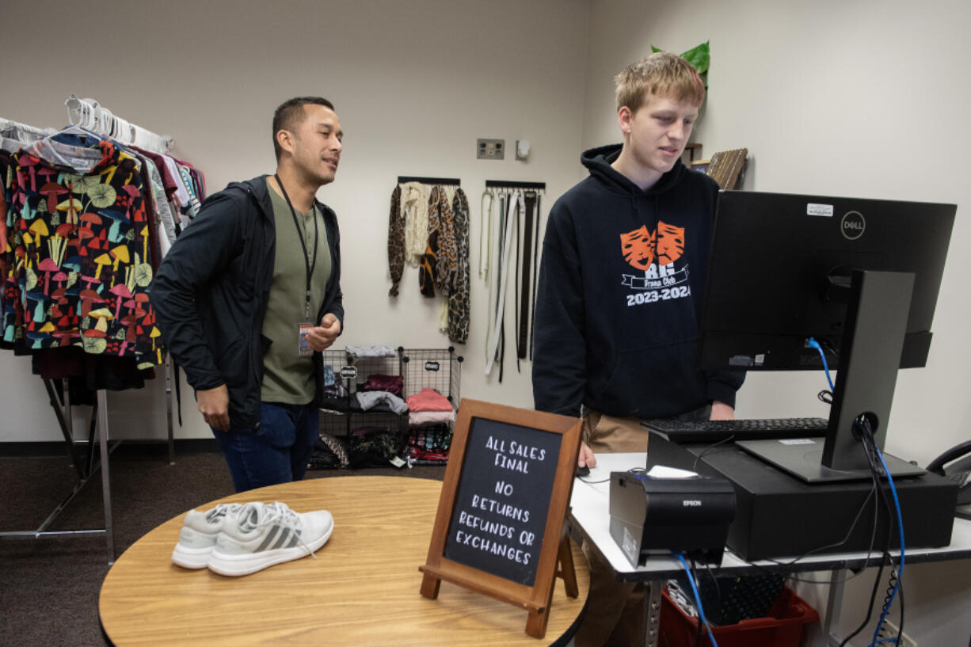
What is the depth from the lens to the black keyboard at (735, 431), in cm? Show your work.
Edge pixels: (648, 431), (827, 429)
True size across the line of sight ≈ 37.7 cm
Size in the image = √((827 − 648)² + (431 − 429)²) = 179 px
Focal length ≈ 570 px
Distance = focal length × true size / size in the image = 570 × 37.7 / 179 = 120.1 cm
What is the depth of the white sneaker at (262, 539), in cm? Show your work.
Edge pixels: (209, 556), (334, 519)
True size across the line of sight ≈ 23.9 cm
Size in the image = √((334 − 209)² + (556 − 519)²) = 130 px
Distance = focal length × true size / size in the image = 570 × 23.9 / 130 = 104.8 cm
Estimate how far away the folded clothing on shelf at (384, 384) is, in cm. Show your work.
Edge pixels: (361, 385), (403, 391)
True size across the line of sight ≈ 29.1 cm
Size in the image = √((403 − 361)² + (391 − 385)²) = 42 px
Distance = focal length × true size / size in the image = 570 × 29.1 / 42 = 394.9 cm
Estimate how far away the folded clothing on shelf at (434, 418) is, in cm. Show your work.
Edge pixels: (408, 418), (455, 418)
True size across the line of sight ≈ 31.1 cm
Size in the image = 455 − 408 = 47 px
Distance = focal length × true size / size in the image = 570 × 31.1 / 47 = 377.2 cm
